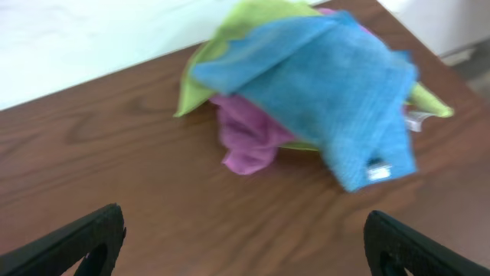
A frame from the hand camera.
The separation between the fingertips and the cloth near [325, 79] measures 21.1 centimetres.
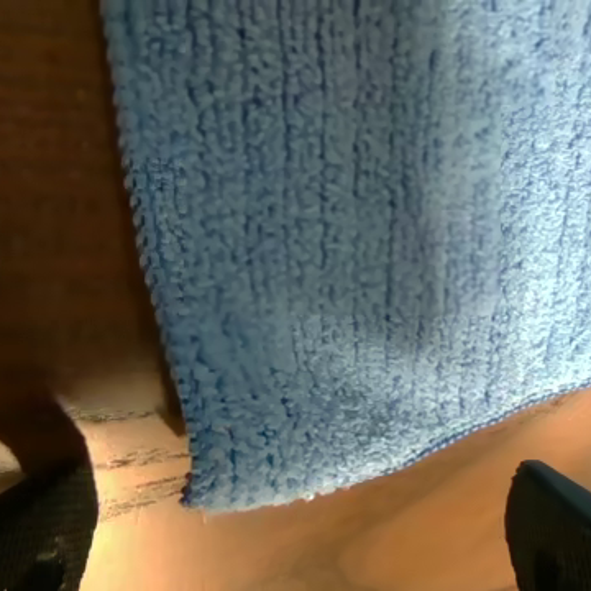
The separation between the fingertips and the cloth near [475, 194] measures 7.1 centimetres.
